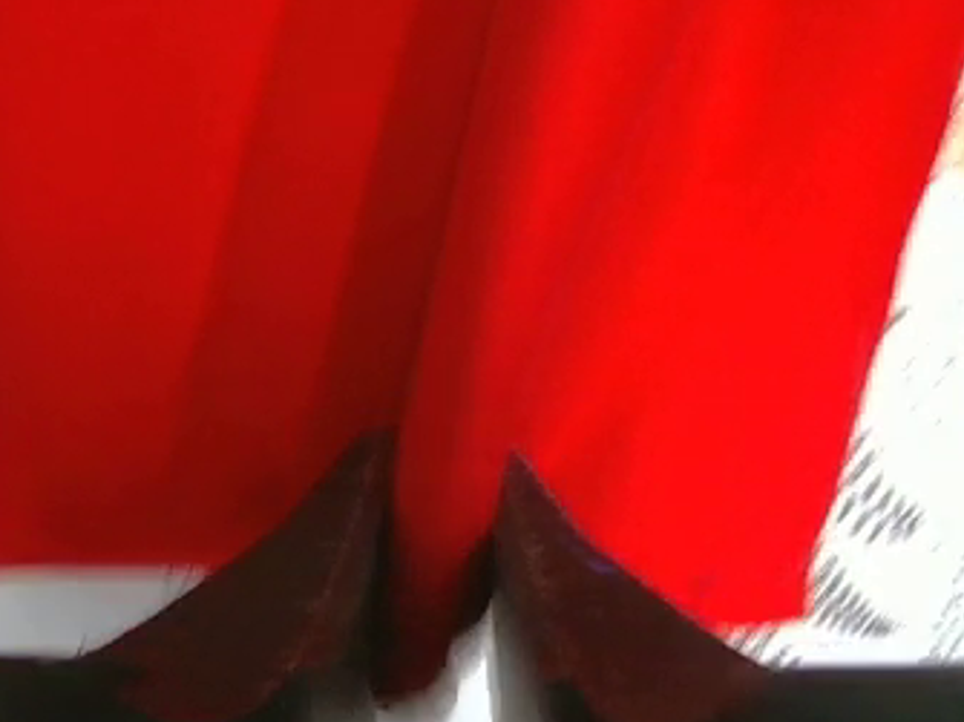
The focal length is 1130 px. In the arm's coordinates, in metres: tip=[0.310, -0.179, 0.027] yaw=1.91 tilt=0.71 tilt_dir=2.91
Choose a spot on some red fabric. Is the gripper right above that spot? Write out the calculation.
Red fabric: pixel (133, 70)
Spot straight below the gripper: (418, 452)
Offset right in the picture ≈ -0.035 m
Offset up in the picture ≈ 0.052 m
Picture right, in the arm's axes = (cos(yaw), sin(yaw)) = (cos(1.91), sin(1.91)) = (-0.333, 0.943)
Picture up, in the arm's axes = (-sin(yaw), cos(yaw)) = (-0.943, -0.333)
Move = offset right × picture right + offset up × picture up = -0.035 × (-0.333, 0.943) + 0.052 × (-0.943, -0.333) = (-0.037, -0.050) m
Target = tip + move = (0.310, -0.179) + (-0.037, -0.050) = (0.273, -0.229) m
Distance to move = √((-0.037)² + (-0.050)²) = 0.062 m
Lined up (within 0.02 m)? 0.062 ≥ 0.02, so no
